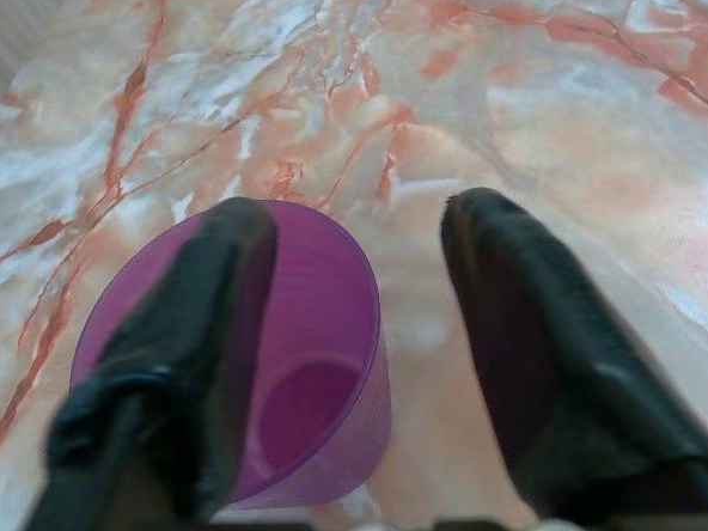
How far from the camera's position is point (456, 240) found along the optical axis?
9.9 cm

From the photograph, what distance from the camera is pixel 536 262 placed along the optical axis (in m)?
0.07

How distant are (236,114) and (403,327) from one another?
184 millimetres

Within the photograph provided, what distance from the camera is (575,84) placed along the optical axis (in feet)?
0.78

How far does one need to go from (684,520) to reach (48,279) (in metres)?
0.28

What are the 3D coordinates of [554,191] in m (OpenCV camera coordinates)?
(0.084, -0.031, 0.204)

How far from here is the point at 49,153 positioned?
0.33 m

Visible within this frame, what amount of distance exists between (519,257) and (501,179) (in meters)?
0.15

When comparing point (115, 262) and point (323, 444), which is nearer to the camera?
point (323, 444)

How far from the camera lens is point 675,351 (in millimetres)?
158

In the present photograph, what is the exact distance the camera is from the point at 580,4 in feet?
0.89

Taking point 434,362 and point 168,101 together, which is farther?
point 168,101

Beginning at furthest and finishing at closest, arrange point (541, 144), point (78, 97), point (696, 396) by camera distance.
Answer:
1. point (78, 97)
2. point (541, 144)
3. point (696, 396)

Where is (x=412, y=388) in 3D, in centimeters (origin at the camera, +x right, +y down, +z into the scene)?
(2.0, 4.3, 17.1)

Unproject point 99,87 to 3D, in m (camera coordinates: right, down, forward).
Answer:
(-0.192, -0.134, 0.360)

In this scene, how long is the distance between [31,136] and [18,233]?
0.335 feet

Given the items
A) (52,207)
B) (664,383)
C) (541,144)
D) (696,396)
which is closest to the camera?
(664,383)

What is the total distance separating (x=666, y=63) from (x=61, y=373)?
31.5 centimetres

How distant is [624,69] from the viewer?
0.23 metres

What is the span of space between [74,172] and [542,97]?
0.28m

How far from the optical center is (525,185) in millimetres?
210

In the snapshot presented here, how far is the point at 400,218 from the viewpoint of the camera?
0.712ft

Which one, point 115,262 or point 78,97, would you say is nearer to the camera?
point 115,262
